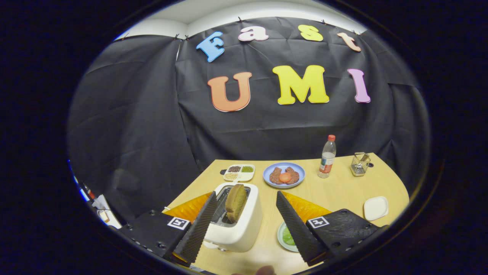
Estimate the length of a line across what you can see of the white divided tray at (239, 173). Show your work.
Real span ≈ 16.6 cm
Edges: (224, 173), (254, 173)
Span in pixels = 254 - 224 = 30 px
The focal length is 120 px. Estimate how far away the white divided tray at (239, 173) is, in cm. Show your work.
Distance = focal length * real span / span in pixels = 120 * 16.6 / 30 = 66.4 cm
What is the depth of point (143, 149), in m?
0.559
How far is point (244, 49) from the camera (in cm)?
66.4
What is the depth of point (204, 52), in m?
0.708
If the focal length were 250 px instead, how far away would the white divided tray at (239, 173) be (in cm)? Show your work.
Distance = focal length * real span / span in pixels = 250 * 16.6 / 30 = 138.3 cm
